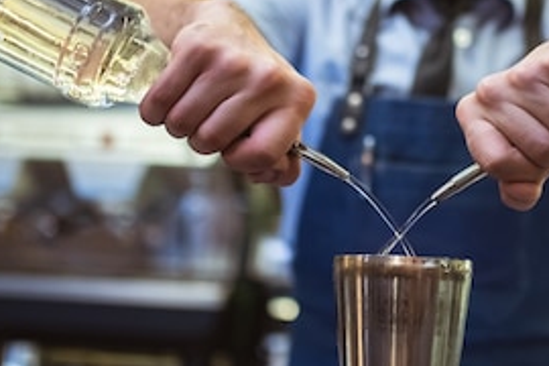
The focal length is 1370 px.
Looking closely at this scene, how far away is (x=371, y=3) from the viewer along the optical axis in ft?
5.55

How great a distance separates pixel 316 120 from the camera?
5.50 feet

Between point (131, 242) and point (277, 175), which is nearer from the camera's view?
point (277, 175)

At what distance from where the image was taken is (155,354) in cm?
256

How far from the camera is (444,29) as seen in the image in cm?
164

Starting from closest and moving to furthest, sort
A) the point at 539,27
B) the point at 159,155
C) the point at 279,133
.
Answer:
the point at 279,133
the point at 539,27
the point at 159,155

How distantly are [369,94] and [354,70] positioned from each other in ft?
0.12

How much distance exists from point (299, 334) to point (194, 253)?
3.18 ft

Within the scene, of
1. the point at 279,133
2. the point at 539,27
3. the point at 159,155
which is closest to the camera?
the point at 279,133

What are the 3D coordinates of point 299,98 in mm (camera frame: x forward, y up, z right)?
(914, 56, 17)

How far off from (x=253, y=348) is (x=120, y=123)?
50 centimetres

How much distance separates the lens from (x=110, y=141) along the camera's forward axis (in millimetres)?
2512

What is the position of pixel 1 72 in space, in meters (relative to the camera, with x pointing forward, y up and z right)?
(2.81, 0.23, -0.55)

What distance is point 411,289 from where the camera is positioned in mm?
781

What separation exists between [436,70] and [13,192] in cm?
117

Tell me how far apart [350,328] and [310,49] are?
3.08ft

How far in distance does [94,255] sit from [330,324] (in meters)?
1.13

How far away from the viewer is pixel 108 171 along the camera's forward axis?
99.5 inches

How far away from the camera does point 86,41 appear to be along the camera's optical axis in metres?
0.93

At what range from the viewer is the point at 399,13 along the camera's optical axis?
168 centimetres

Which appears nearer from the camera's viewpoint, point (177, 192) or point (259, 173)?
point (259, 173)

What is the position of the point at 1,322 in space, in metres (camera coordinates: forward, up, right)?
(2.56, -0.25, -0.49)

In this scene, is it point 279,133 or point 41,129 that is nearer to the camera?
point 279,133
